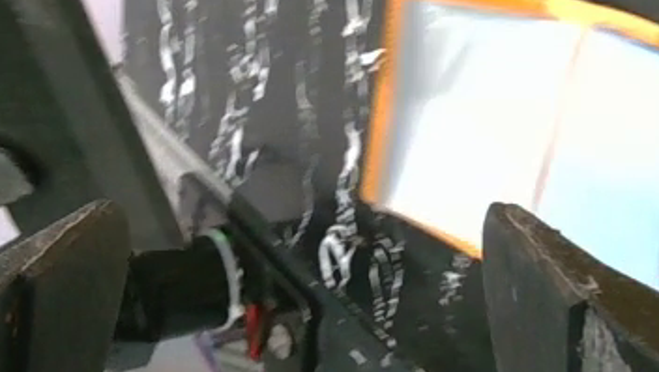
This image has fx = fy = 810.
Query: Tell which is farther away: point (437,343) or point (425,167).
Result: point (437,343)
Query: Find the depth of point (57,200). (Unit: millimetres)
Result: about 222 mm
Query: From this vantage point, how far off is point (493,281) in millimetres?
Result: about 138 mm
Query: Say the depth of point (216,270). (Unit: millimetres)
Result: about 505 mm
